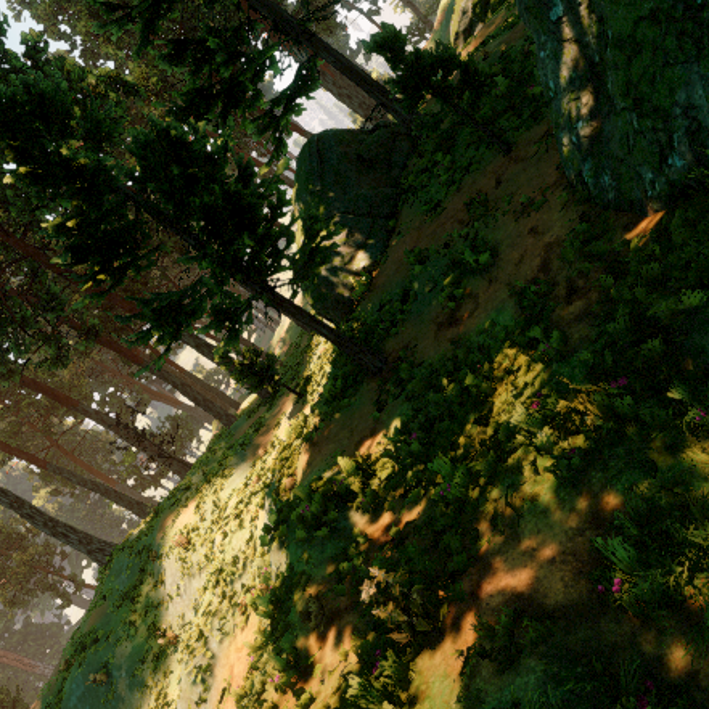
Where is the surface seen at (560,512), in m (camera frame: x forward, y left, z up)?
(5.13, -1.93, -1.45)

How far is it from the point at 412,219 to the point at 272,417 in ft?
41.5

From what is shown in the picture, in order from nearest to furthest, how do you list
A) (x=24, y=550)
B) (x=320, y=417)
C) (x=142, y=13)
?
(x=320, y=417) → (x=142, y=13) → (x=24, y=550)

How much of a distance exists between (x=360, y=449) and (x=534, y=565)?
4985 mm

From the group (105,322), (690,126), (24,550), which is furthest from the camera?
(24,550)

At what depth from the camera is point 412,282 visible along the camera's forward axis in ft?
36.5

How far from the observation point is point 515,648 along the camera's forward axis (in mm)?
4429

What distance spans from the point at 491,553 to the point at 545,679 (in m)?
1.42

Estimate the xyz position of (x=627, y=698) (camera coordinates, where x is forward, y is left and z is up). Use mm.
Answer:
(3508, -1678, -2097)

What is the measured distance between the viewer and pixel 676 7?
15.9 ft

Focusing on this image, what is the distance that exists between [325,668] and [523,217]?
288 inches

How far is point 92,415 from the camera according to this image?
40.8 m

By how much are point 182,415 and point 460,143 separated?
7498cm

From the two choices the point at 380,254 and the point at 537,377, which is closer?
the point at 537,377

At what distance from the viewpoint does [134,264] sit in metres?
9.74

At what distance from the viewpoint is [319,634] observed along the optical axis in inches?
278

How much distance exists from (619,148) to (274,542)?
7.73m

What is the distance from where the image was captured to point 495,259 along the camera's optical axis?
9.10 meters

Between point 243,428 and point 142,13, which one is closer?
point 142,13

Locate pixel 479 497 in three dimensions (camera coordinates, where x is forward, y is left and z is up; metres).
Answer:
(6.15, -1.42, -1.59)

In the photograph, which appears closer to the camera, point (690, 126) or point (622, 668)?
point (622, 668)

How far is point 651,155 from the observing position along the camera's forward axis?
568cm

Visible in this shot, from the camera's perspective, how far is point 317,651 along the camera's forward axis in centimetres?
688
